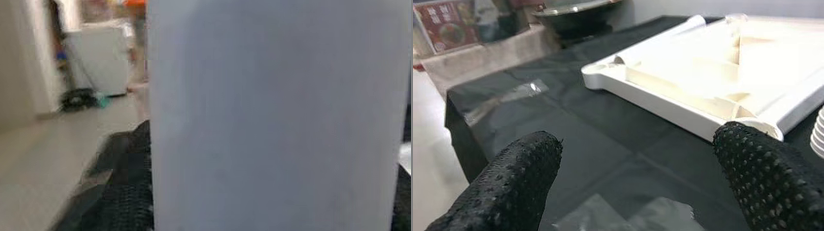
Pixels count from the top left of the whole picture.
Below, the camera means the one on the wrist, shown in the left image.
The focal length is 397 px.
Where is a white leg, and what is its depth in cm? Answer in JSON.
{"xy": [284, 117], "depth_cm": 5.4}
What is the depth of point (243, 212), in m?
0.053
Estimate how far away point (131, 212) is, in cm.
6.3
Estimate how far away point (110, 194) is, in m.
0.066
